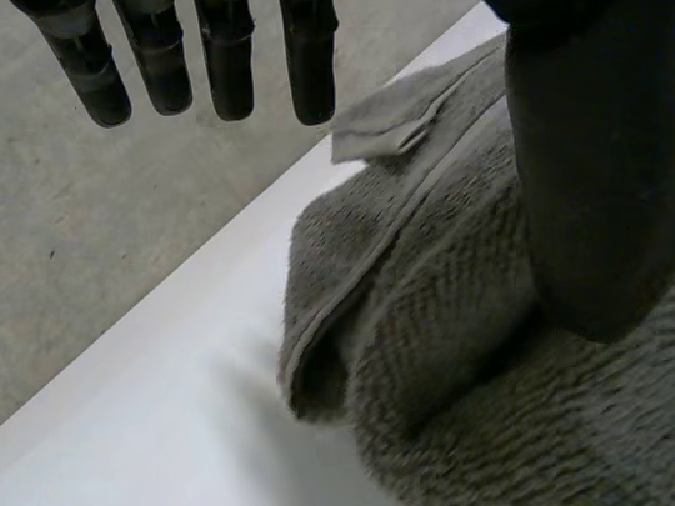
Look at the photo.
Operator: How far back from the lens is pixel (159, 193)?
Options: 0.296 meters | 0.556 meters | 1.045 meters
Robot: 0.556 meters
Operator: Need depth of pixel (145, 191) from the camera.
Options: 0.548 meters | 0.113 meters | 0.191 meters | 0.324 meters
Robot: 0.548 meters
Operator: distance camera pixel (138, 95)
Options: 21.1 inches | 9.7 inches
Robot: 21.1 inches
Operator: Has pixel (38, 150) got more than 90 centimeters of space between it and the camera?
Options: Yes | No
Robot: No
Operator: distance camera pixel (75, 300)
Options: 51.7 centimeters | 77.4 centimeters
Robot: 51.7 centimeters
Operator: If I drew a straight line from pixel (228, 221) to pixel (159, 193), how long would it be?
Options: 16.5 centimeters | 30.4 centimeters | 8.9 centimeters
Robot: 8.9 centimeters
